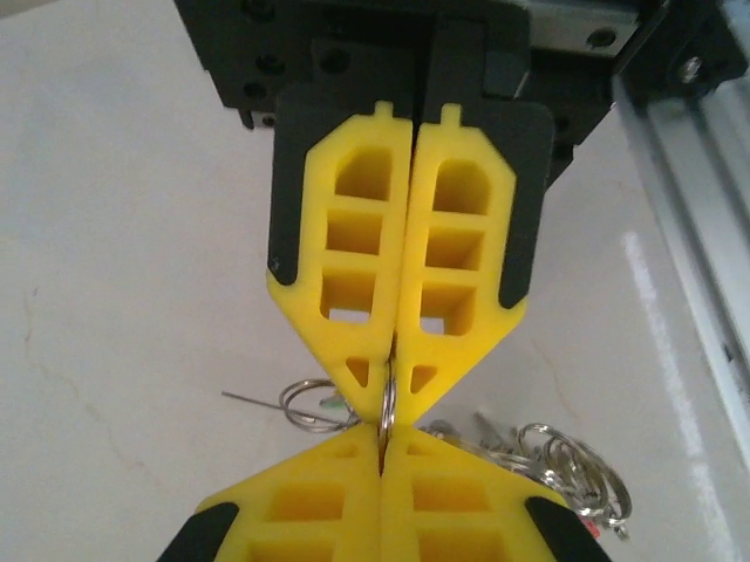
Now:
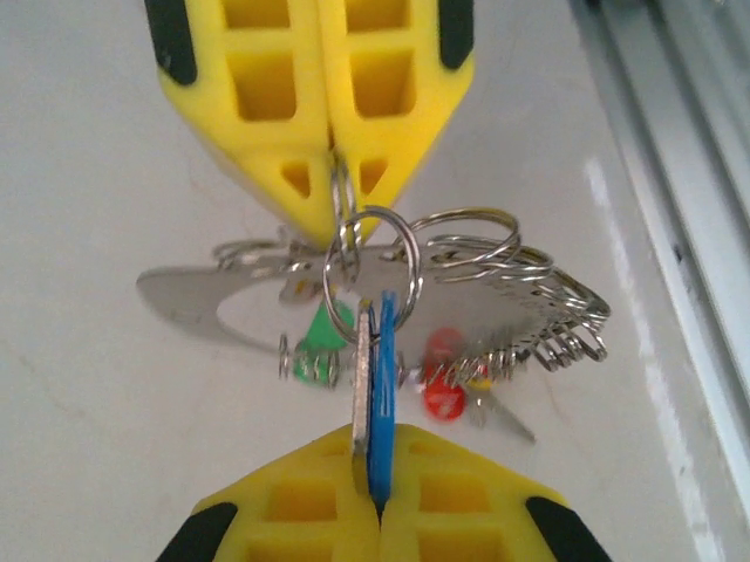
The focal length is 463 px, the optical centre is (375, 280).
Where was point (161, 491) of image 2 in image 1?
hidden
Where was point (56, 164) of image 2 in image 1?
[136, 224]
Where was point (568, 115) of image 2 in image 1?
[617, 212]
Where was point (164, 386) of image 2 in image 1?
[219, 443]
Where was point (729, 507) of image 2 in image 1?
out of view
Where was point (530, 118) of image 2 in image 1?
[580, 213]
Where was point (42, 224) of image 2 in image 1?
[118, 278]
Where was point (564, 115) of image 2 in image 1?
[613, 212]
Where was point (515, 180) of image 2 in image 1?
[565, 270]
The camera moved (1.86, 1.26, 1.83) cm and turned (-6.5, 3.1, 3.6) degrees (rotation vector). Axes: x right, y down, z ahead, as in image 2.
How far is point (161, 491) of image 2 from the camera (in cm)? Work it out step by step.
Match in image 1: hidden, so can't triangulate
Depth by eye ≈ 26.3 cm
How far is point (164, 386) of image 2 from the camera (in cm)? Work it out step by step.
Match in image 1: (219, 443)
Lens distortion: small
With the camera's turn undone = (219, 443) rotated by (6.5, -3.1, -3.6) degrees = (205, 398)
Disparity in x = 205 − 164 = 41 px
Pixels from centre = 205 − 375 = -170 px
Depth = (focal length × move right − pixels from centre × move ahead) ÷ disparity = (463 × 1.86 − (-170) × 1.83) ÷ 41 = (861.18 − (-311.1)) ÷ 41 = 1172.28 ÷ 41 = 28.6 cm
